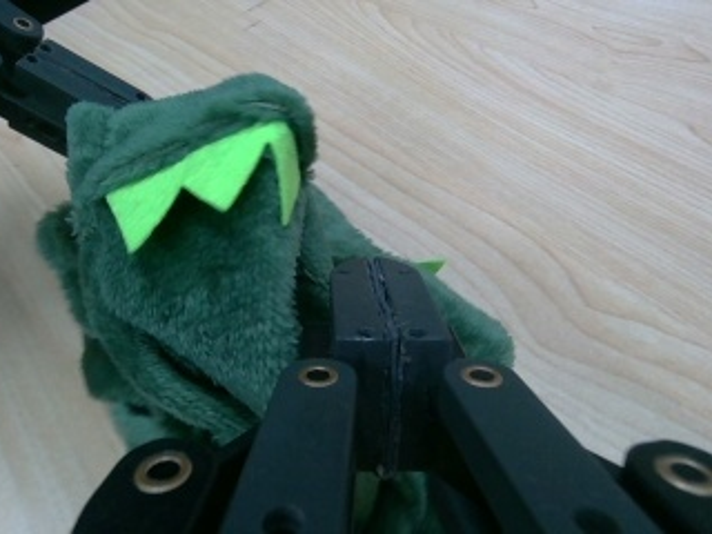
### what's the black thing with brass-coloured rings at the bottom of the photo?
a robot gripper

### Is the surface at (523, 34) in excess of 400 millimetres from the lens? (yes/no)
No

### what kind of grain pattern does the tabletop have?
wood

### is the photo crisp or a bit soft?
a bit soft and grainy

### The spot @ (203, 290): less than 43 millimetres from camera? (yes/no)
No

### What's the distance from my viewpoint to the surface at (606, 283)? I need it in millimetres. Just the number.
187

